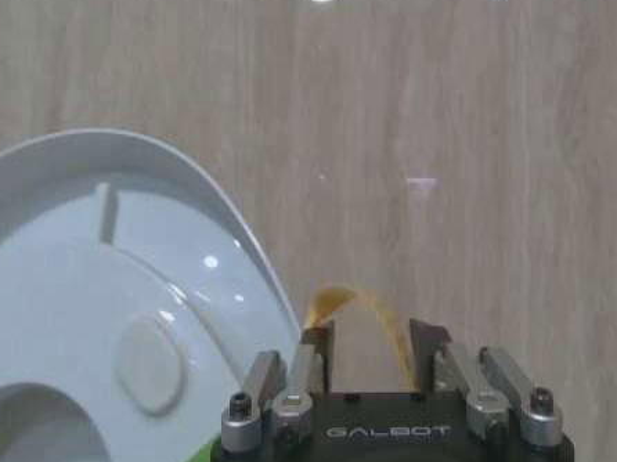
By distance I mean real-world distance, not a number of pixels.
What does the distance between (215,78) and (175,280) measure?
31.1 centimetres

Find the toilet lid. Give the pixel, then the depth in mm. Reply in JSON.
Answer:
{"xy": [36, 244], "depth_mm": 280}

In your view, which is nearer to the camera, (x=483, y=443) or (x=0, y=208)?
(x=483, y=443)

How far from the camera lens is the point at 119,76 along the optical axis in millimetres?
550

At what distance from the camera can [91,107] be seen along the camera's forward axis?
559 millimetres

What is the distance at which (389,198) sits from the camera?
50.1cm

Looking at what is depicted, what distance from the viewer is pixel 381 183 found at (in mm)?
501

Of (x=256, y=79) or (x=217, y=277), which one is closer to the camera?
(x=217, y=277)

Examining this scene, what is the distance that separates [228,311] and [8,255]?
13.9 cm

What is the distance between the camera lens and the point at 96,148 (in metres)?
0.29

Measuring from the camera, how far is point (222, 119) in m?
0.53

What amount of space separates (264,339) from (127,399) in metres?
0.07

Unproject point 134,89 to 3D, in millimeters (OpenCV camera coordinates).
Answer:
(-203, -126, 548)

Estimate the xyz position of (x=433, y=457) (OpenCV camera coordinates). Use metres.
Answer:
(0.033, 0.045, 0.117)

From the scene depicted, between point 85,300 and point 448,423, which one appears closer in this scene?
point 448,423

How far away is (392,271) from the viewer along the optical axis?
505mm

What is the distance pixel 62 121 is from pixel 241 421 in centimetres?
53.8

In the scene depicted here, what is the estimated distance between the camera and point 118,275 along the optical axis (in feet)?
0.85
